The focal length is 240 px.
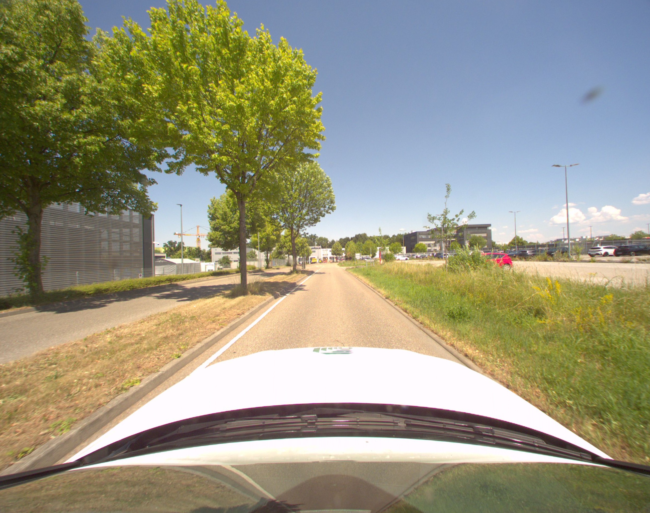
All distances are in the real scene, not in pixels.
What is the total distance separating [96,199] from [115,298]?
3.92 metres

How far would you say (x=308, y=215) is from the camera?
77.5ft

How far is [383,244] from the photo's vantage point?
2738cm

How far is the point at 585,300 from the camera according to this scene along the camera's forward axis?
16.2 ft

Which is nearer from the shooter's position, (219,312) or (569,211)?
(219,312)

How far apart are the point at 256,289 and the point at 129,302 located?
14.2ft

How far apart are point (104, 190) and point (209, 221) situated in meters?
14.7

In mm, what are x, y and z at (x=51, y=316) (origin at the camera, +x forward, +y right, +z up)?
(6730, -7710, -1670)

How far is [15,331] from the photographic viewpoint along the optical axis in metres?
5.26

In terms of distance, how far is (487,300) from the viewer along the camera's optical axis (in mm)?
6318

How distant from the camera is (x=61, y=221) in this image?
1901 cm

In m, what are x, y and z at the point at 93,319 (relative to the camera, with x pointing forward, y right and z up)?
(6.31, -6.13, -1.66)

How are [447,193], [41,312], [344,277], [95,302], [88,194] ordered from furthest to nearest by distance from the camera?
[344,277], [447,193], [88,194], [95,302], [41,312]

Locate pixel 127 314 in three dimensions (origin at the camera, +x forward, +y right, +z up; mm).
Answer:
(6829, -5686, -1660)

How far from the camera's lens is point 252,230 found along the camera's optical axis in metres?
25.9

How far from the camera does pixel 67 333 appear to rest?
5.14m

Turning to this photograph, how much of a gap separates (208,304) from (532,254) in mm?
39489

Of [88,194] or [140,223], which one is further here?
[140,223]

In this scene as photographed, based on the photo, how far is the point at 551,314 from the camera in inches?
189

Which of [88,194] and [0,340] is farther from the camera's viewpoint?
[88,194]

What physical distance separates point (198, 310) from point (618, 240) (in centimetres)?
6767

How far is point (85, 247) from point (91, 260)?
47.8 inches

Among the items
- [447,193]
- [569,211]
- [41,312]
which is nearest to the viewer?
[41,312]
